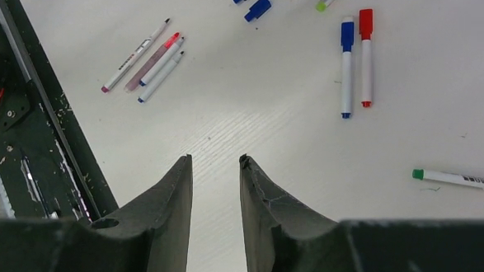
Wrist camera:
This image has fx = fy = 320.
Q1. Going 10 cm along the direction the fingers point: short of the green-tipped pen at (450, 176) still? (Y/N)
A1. N

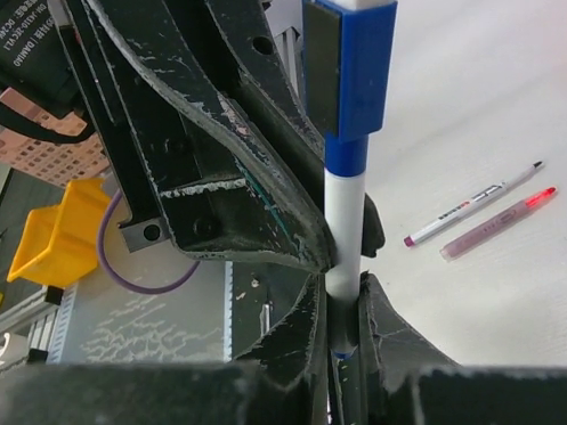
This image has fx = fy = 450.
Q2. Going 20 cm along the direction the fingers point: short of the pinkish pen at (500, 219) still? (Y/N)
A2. N

